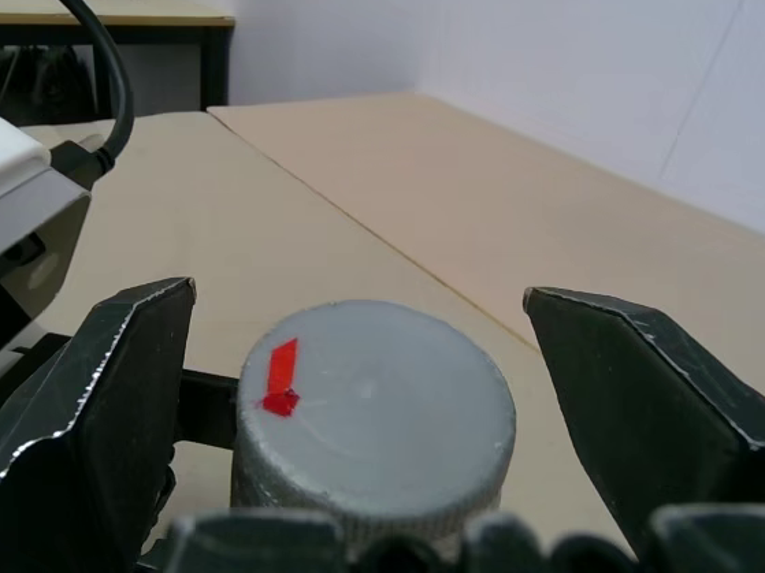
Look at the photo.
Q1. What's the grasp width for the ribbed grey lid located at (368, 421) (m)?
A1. Close to 0.046 metres.

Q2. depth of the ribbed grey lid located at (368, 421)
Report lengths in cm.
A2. About 8.5 centimetres.

